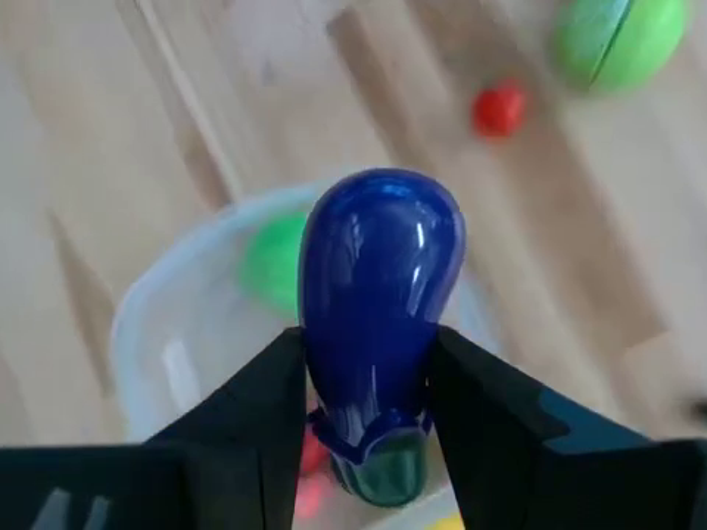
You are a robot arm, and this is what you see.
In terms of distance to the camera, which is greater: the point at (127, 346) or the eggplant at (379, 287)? The point at (127, 346), it's more distant.
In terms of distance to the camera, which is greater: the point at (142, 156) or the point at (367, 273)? The point at (142, 156), it's more distant.
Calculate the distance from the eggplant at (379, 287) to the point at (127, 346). Just about 23.3 centimetres.
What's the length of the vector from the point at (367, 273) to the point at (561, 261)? Best guess: 19.8 centimetres.
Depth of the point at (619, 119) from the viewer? 25.2 centimetres from the camera.
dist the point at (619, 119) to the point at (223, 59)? Approximately 21.3 centimetres.
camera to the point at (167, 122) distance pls About 26.6 centimetres from the camera.
